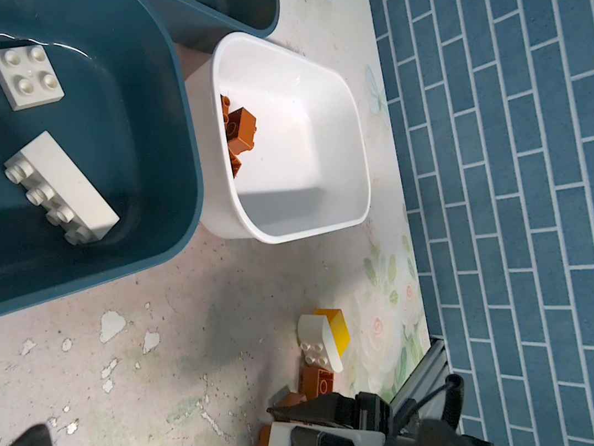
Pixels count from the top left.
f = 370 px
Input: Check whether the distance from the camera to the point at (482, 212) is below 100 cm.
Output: Yes.
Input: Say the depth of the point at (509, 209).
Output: 73.8 cm.
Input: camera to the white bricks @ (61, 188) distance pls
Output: 19.4 cm.
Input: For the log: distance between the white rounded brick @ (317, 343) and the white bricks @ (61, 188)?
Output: 30.1 cm.
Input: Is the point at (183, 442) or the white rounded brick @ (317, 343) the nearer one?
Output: The point at (183, 442).
